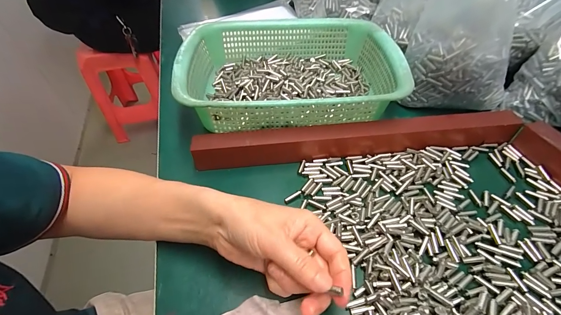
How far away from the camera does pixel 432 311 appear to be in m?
0.227

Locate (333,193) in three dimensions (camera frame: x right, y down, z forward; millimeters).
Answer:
(61, 41, 319)

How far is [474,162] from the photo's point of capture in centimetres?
34.5

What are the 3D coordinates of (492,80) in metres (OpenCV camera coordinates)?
(0.273, -0.100, 0.362)

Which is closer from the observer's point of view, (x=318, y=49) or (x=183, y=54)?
(x=183, y=54)

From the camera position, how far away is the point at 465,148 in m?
0.358

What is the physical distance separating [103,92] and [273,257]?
1424 mm

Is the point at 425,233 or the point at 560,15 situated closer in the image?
the point at 425,233

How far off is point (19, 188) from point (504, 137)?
519mm

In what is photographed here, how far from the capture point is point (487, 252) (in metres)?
0.266

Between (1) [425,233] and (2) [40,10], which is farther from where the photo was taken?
(2) [40,10]

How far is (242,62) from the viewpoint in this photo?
0.484 meters

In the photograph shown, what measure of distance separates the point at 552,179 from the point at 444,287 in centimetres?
20.0

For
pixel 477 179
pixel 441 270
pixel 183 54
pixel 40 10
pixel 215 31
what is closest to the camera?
pixel 441 270

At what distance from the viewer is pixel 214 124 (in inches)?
14.15

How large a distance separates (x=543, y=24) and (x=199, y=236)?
0.481m

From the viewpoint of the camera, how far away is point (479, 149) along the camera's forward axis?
1.170 feet

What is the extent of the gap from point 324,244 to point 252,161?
16.2 centimetres

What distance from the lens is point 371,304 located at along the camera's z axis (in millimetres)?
237

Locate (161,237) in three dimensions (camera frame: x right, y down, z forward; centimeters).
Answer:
(-11.4, 7.7, 27.1)

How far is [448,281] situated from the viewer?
25.0 centimetres

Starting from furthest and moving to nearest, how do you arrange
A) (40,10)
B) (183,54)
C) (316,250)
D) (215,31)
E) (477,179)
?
(40,10) → (215,31) → (183,54) → (477,179) → (316,250)
